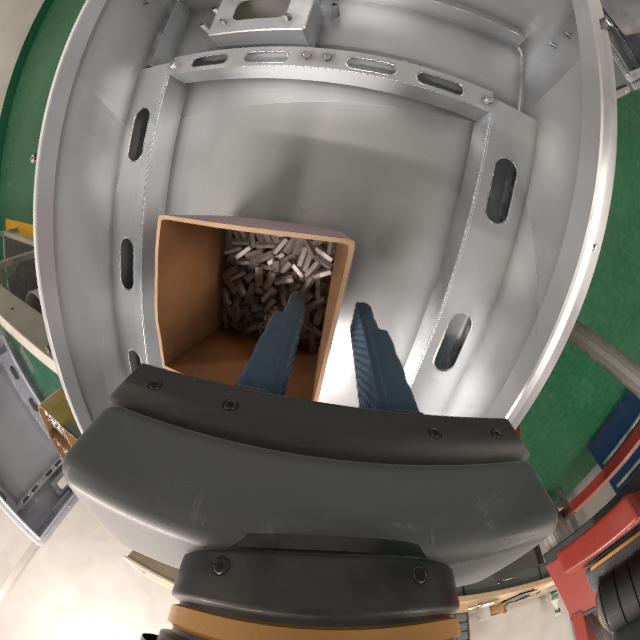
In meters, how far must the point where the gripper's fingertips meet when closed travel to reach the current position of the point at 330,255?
0.075

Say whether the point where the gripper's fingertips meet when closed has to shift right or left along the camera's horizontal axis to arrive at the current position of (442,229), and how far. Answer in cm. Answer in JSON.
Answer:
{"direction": "right", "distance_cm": 11.2}

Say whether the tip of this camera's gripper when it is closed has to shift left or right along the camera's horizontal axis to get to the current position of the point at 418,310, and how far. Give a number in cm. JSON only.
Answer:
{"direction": "right", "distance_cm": 9.6}

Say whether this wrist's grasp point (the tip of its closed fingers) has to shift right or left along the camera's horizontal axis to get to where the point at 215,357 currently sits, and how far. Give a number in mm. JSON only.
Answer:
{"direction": "left", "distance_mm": 101}

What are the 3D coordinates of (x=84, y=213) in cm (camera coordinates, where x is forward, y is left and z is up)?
(19.7, 24.1, 10.9)

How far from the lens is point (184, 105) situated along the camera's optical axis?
0.222 m

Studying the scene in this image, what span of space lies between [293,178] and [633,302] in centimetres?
201.1

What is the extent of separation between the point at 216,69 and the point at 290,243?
0.650 ft

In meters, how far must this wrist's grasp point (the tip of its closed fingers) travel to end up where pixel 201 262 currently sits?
0.124

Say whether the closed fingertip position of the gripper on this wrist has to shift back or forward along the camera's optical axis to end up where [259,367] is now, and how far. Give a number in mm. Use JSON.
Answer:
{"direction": "back", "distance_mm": 102}

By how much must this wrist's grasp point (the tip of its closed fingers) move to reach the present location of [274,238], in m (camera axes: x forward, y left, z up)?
(0.051, 0.051, 0.073)

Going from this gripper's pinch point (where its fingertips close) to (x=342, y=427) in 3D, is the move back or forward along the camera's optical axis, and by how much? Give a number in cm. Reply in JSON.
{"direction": "back", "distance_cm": 13.8}

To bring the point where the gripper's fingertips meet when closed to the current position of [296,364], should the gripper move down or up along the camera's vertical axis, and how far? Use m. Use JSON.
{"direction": "down", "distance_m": 0.048}

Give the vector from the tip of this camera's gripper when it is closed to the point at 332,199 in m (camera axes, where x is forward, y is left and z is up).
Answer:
(0.040, -0.005, 0.109)

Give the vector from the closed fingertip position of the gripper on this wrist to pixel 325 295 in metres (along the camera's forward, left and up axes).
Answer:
(0.066, 0.001, 0.018)

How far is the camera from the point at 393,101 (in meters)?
0.201

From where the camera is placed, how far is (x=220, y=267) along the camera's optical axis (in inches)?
10.71

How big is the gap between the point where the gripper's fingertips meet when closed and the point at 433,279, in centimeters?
12.5

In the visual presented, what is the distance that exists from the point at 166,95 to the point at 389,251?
0.945 ft

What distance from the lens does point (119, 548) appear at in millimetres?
976
